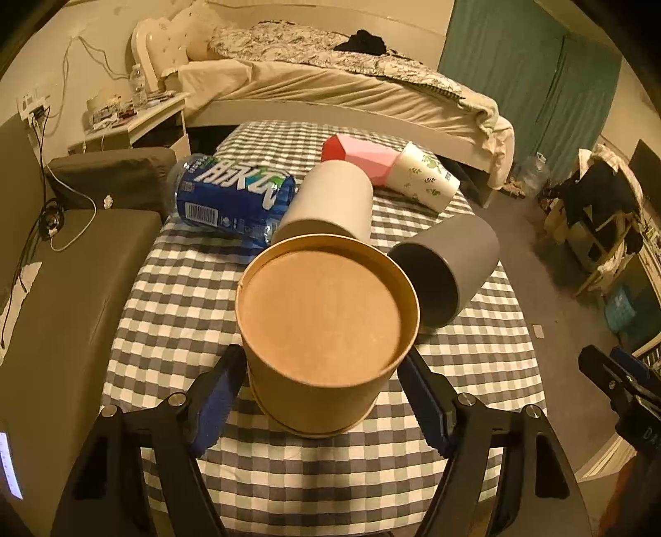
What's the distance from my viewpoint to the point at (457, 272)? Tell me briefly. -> The point at (457, 272) sits 15 centimetres from the camera.
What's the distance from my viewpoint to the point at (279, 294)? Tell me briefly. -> The point at (279, 294) sits 11 centimetres from the camera.
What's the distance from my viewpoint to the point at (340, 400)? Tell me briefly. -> The point at (340, 400) sits 9 centimetres from the camera.
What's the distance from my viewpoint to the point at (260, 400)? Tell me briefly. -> The point at (260, 400) sits 12 centimetres from the camera.
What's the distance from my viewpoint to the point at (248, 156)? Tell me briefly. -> The point at (248, 156) sits 32 centimetres from the camera.
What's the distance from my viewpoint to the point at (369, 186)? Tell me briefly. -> The point at (369, 186) sits 21 centimetres from the camera.
